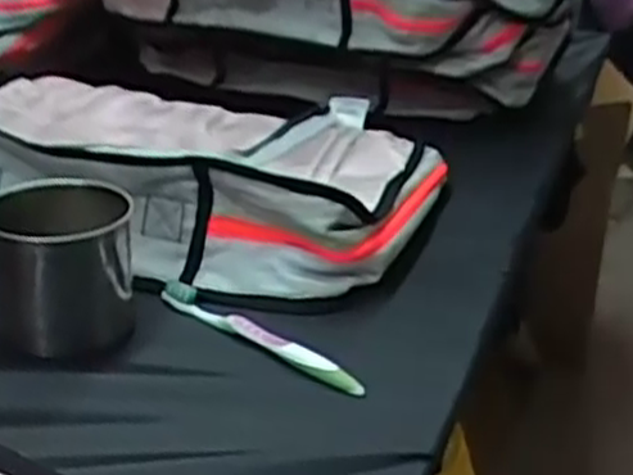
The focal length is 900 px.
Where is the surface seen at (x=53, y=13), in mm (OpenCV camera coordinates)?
(-348, -296, 1181)

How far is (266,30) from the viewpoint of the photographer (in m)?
1.114

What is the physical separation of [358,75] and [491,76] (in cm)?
16.8

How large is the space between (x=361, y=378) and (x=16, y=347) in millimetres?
232

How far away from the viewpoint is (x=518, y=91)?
3.672 ft

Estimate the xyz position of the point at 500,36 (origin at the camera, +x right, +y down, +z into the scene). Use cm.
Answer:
(20.4, -22.4, 101.0)

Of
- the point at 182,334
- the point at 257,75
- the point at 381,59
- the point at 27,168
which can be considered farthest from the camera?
the point at 257,75

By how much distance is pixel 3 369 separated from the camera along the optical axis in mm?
597

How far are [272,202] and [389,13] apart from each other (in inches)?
14.96

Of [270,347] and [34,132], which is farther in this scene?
[34,132]

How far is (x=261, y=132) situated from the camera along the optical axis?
0.987 m

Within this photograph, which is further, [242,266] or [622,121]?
[622,121]

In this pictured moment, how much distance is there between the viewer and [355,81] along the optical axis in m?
1.166

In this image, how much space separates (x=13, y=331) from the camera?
59.5cm

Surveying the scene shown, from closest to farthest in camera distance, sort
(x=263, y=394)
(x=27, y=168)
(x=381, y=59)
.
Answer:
(x=263, y=394), (x=27, y=168), (x=381, y=59)

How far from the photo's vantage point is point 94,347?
0.614 m

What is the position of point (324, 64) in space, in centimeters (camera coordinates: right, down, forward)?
(1.0, -21.9, 114.1)

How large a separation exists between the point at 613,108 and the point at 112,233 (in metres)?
1.353

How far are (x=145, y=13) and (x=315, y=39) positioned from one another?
0.763 ft

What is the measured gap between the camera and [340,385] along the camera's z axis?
576 mm

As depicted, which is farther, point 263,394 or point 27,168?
point 27,168

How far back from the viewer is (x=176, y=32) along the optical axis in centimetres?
116.6

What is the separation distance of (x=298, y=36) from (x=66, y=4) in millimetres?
330
